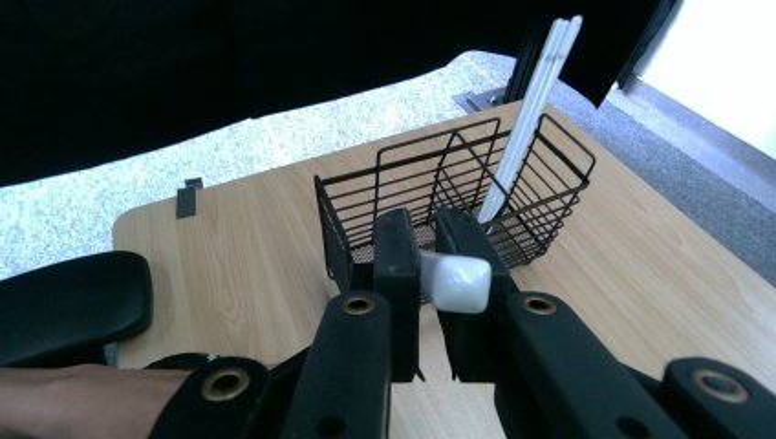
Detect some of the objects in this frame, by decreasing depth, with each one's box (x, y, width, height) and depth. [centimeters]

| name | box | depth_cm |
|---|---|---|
| black wire basket | [315, 113, 280, 178] | 49.6 |
| black clamp | [176, 177, 27, 43] | 44.7 |
| white stick | [478, 18, 89, 205] | 33.8 |
| black chair | [0, 252, 152, 116] | 33.0 |

